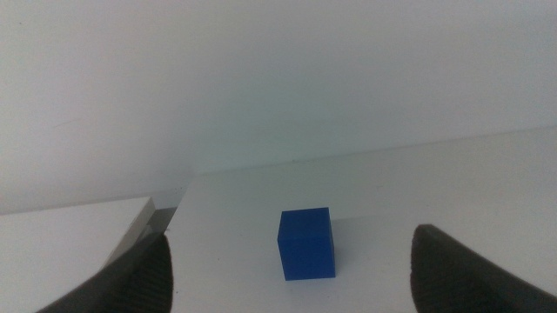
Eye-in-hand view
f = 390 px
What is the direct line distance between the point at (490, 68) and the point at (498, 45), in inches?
1.3 inches

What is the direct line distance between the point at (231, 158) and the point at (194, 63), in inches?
6.4 inches

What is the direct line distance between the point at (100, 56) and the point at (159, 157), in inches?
7.0 inches

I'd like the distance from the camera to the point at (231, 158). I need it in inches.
25.7 inches

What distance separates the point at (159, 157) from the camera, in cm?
65.8 centimeters

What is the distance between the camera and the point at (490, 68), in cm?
57.0 centimeters

